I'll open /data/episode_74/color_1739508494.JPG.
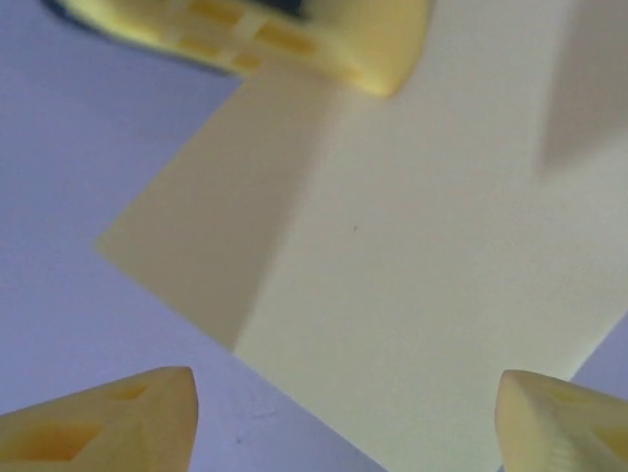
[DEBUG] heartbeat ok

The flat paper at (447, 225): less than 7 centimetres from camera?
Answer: no
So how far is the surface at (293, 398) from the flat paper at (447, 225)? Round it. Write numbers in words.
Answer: six centimetres
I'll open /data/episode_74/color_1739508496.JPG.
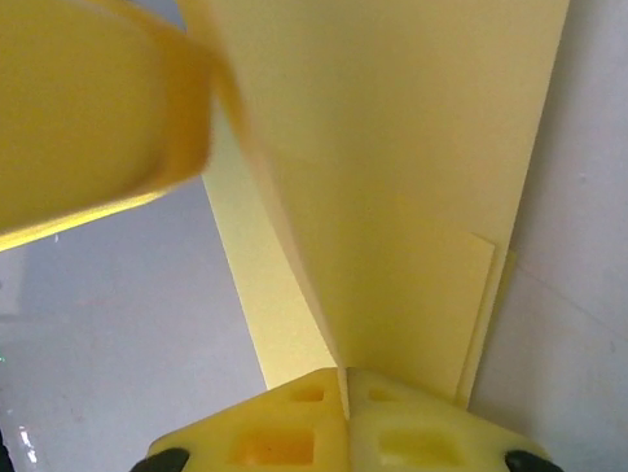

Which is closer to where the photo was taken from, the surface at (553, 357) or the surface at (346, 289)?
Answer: the surface at (553, 357)
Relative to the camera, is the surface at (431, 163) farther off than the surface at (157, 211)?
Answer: no
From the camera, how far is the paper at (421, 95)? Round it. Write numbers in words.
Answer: eight centimetres
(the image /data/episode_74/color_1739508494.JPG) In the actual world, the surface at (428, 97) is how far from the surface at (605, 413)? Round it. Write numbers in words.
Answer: ten centimetres
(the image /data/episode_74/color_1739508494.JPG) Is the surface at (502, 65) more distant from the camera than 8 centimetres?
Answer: yes
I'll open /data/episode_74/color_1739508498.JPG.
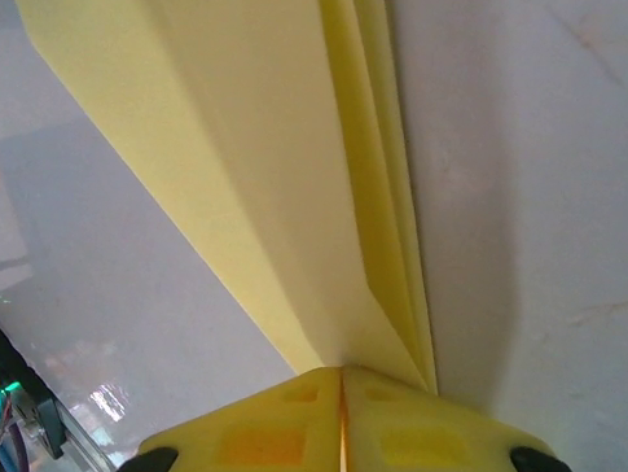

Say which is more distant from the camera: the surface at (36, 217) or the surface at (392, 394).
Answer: the surface at (36, 217)
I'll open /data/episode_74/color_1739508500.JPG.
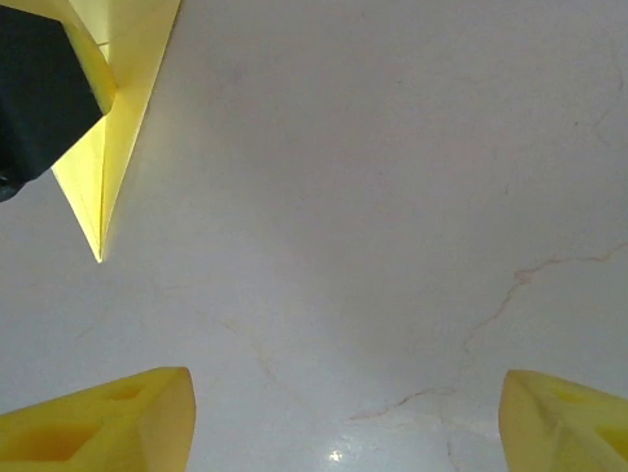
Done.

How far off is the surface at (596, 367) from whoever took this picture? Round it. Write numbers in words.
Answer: thirteen centimetres
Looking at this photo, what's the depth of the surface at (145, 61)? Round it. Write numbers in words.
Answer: twenty-one centimetres
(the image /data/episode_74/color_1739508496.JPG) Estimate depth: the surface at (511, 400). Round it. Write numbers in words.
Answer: eight centimetres
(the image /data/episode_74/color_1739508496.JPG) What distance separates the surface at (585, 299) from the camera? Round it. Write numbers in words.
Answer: seven centimetres
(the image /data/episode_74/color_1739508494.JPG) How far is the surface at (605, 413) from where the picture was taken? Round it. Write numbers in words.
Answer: seven centimetres
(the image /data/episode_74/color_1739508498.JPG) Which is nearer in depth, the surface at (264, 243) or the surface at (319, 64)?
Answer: the surface at (319, 64)
